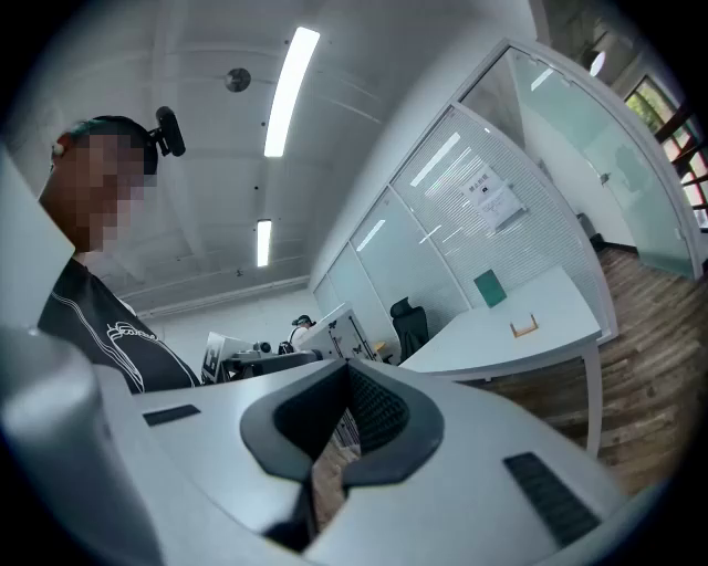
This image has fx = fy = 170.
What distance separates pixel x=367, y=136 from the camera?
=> around 1.86m
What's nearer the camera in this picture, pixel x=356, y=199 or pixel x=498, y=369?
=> pixel x=498, y=369
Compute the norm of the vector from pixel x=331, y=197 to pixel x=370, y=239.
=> around 1.24m
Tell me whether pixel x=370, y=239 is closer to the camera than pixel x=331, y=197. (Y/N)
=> Y
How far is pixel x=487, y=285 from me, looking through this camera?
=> around 1.08m
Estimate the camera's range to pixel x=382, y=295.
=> around 2.38m
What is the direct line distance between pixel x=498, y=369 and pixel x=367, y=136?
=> around 2.71m
